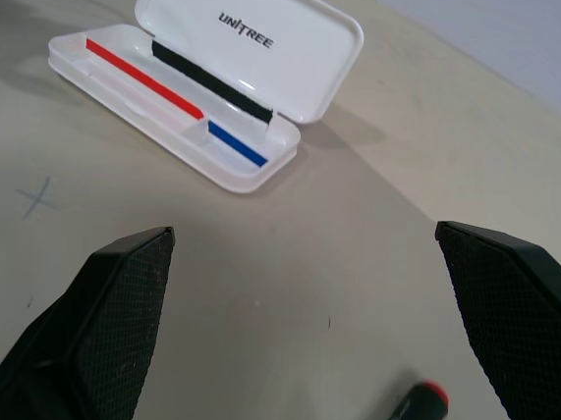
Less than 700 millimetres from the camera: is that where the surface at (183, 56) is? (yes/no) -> Yes
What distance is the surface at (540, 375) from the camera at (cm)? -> Roughly 6.4 centimetres from the viewpoint.
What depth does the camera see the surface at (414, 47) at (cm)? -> Maybe 57.3 centimetres.
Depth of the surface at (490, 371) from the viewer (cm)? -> Close to 7.8 centimetres.
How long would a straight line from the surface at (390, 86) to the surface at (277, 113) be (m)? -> I'd say 0.204 metres.
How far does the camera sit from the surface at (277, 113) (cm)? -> 31.6 centimetres or so.
